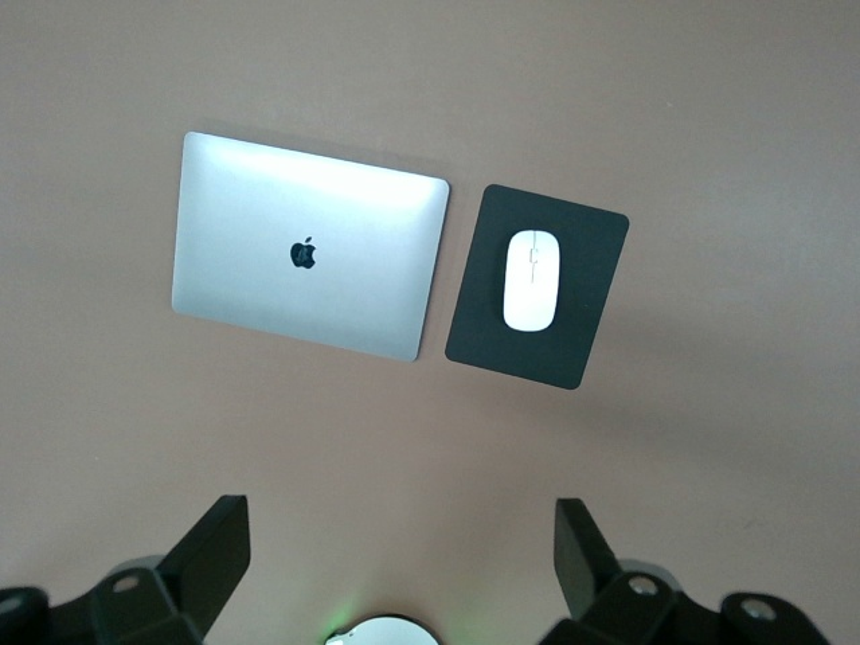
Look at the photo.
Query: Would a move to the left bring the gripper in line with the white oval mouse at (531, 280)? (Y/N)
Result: N.
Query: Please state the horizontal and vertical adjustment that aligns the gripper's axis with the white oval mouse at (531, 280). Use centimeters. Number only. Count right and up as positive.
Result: [11.5, 7.9]
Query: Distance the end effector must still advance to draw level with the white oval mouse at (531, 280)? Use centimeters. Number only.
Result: 41.1
